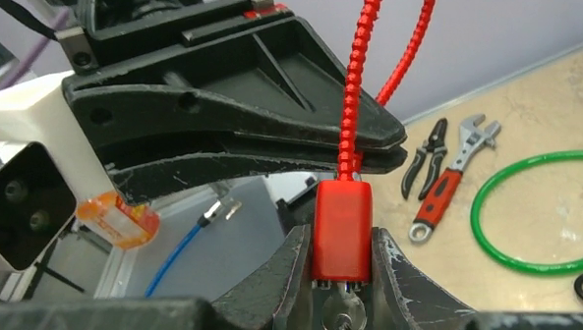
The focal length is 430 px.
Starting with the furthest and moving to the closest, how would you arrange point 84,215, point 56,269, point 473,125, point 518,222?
point 56,269, point 84,215, point 473,125, point 518,222

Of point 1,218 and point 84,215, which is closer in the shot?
point 1,218

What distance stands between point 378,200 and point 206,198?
15.77 inches

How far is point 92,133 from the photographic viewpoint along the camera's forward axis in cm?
17.4

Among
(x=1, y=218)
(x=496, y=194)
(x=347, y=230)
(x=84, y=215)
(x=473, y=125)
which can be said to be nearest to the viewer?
(x=347, y=230)

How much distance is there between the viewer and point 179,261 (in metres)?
0.841

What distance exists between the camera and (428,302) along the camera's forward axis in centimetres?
7.7

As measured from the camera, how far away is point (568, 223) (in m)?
0.489

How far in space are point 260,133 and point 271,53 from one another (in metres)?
0.045

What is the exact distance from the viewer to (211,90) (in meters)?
0.184

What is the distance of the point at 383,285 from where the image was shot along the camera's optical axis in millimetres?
91

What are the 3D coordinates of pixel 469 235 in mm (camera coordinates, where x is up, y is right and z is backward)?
(-96, 242, -556)

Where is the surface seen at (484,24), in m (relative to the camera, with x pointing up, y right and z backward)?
(0.250, 0.339, -0.713)

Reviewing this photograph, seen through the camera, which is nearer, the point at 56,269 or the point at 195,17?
the point at 195,17

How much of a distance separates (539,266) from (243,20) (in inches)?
18.06

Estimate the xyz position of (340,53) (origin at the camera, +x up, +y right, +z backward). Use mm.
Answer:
(199, 89, -757)

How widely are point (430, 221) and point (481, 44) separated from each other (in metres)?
0.368

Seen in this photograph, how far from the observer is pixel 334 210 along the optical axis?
0.131 metres

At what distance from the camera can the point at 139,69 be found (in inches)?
6.85

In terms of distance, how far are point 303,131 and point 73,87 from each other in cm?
8.7

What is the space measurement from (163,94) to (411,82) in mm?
699

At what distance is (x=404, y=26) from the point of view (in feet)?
2.370

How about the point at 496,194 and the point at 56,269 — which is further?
the point at 56,269
